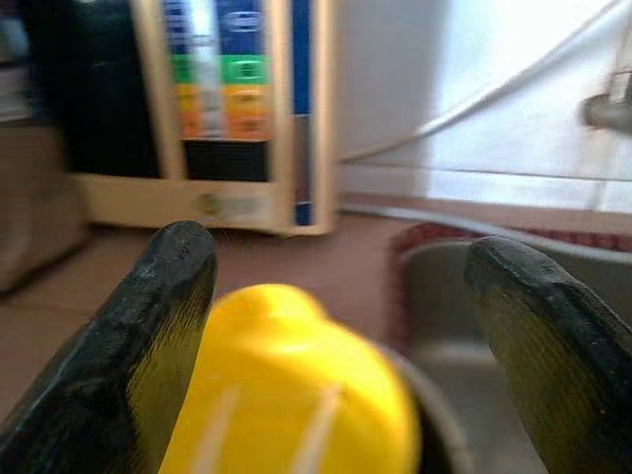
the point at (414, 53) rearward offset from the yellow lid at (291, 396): 245 mm.
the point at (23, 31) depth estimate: 289 mm.
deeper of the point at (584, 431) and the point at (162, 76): The point at (162, 76).
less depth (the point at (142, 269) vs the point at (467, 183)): The point at (142, 269).
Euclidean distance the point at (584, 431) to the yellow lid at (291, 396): 130 mm.
